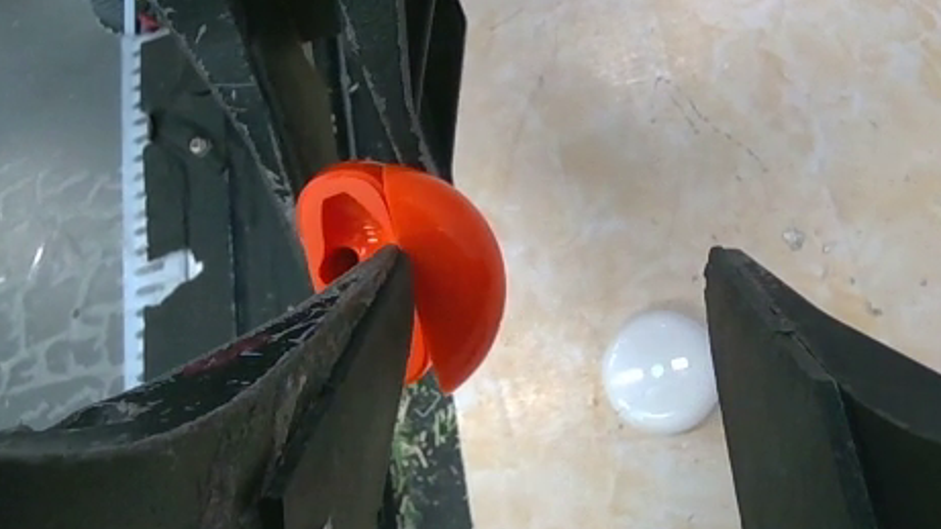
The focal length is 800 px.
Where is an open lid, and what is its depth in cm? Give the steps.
Position in the image: (441, 258)
Edge pixels: (321, 171), (491, 345)
Apparent size = √((491 - 321)² + (345 - 171)²) = 243 px
Physical size ≈ 4.8 cm
Depth = focal length · physical size / apparent size = 800 · 4.8 / 243 = 15.8 cm
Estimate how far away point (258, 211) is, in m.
0.41
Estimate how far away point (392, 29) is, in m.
0.17
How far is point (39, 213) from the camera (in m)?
0.44
